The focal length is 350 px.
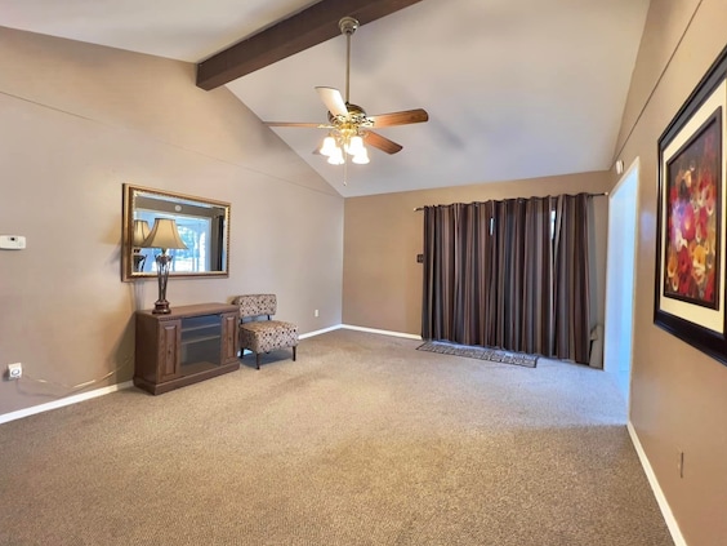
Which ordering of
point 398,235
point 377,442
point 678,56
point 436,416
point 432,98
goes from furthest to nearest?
point 398,235 > point 432,98 > point 436,416 > point 377,442 > point 678,56

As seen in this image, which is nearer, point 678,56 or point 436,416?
point 678,56

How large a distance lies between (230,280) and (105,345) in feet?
4.87

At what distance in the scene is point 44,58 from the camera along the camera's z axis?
8.55ft

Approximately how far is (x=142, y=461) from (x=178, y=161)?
2846 mm

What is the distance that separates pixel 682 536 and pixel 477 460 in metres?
0.96

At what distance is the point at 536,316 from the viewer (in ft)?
15.6

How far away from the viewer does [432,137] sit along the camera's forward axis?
433 cm

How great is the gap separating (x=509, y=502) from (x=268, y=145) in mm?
4482

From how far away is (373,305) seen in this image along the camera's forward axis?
6163 millimetres

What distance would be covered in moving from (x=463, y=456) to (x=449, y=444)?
15 centimetres

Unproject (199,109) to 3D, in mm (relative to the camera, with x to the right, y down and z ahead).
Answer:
(-1781, -1771, 3717)

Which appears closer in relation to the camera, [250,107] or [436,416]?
[436,416]

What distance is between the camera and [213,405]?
2.98 m

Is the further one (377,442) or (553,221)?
(553,221)

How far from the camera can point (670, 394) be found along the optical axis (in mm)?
1906

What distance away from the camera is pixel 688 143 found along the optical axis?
162 centimetres

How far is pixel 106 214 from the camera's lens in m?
3.09

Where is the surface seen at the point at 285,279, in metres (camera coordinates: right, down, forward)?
(-1.16, 0.09, 5.18)

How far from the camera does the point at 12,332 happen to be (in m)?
2.59

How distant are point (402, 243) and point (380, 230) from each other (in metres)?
0.46

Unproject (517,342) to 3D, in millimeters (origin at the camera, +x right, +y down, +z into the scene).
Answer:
(2076, 938, 4874)

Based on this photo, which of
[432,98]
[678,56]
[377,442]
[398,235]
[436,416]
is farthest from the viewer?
[398,235]
